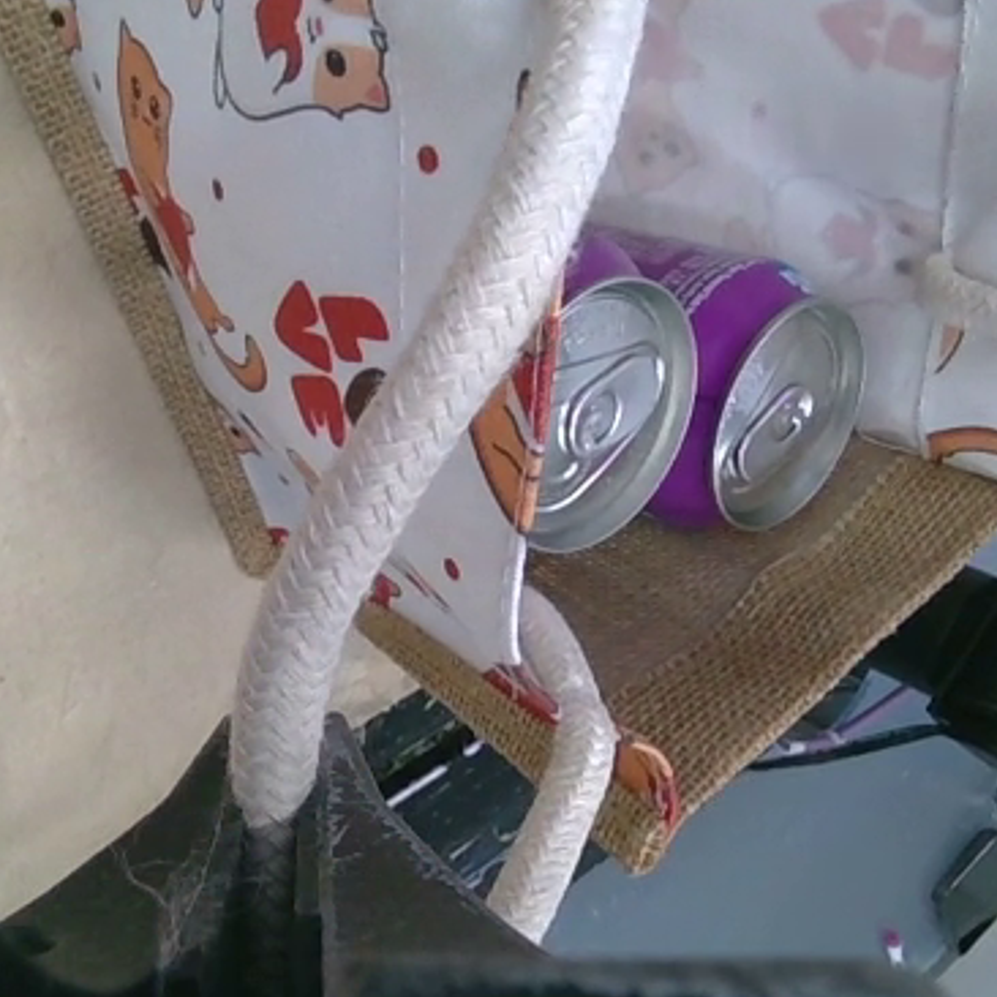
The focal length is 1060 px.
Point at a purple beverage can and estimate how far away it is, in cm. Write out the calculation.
Position in the image: (777, 350)
Endpoints: (733, 255), (768, 525)
Size in pixels = √((768 − 733)² + (525 − 255)²) = 272 px
True size ≈ 6.2 cm
Depth = focal length × true size / size in pixels = 1060 × 6.2 / 272 = 24.2 cm
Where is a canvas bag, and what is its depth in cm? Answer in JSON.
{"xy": [298, 208], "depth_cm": 17.0}
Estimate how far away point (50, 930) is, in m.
0.07
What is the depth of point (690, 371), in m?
0.21
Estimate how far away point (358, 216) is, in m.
0.16
